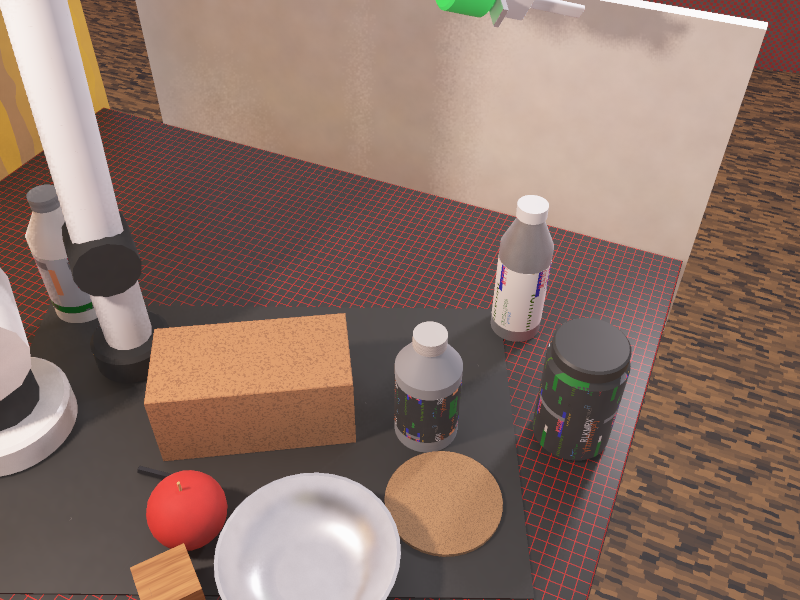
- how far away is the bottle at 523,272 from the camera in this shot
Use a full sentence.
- The depth of the bottle at 523,272 is 30.5 inches.
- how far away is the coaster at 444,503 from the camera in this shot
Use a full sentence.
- The depth of the coaster at 444,503 is 27.3 inches.
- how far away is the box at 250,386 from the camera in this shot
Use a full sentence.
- The depth of the box at 250,386 is 26.9 inches.
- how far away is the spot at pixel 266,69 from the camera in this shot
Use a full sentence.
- The depth of the spot at pixel 266,69 is 47.2 inches.
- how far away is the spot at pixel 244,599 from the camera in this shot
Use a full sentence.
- The depth of the spot at pixel 244,599 is 24.2 inches.
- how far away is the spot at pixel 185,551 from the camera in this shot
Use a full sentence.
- The depth of the spot at pixel 185,551 is 24.3 inches.
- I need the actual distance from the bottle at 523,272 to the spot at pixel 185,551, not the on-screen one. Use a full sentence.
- The spot at pixel 185,551 lies at a distance from the bottle at 523,272 of about 15.7 inches.
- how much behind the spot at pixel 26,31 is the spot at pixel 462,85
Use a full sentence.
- Along the optical axis, the spot at pixel 462,85 is offset behind the spot at pixel 26,31 by 20.4 inches.
